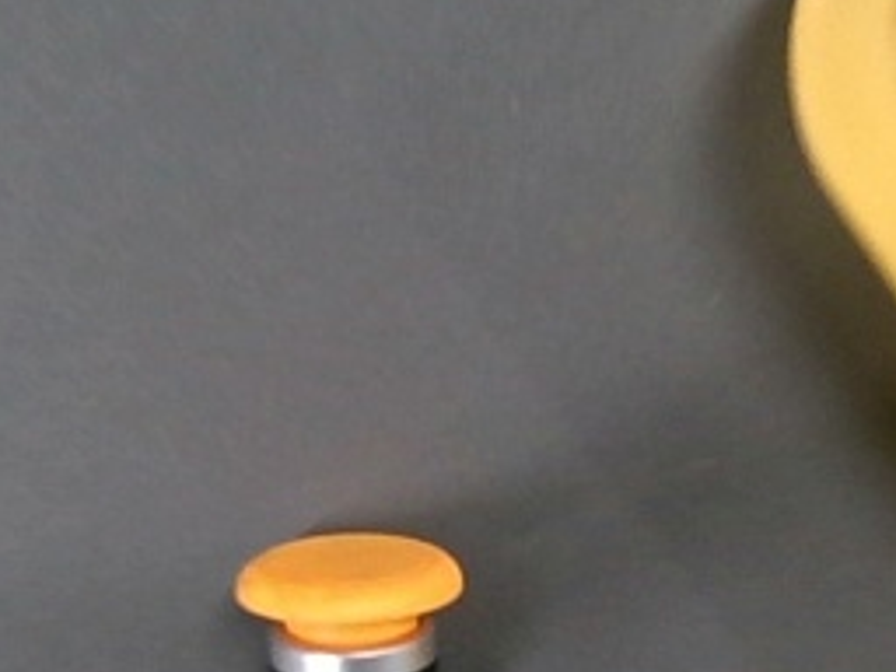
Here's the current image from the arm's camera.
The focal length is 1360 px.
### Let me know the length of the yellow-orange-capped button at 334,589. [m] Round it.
Probably 0.04 m.

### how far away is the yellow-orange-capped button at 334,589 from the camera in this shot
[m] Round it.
Approximately 0.23 m.

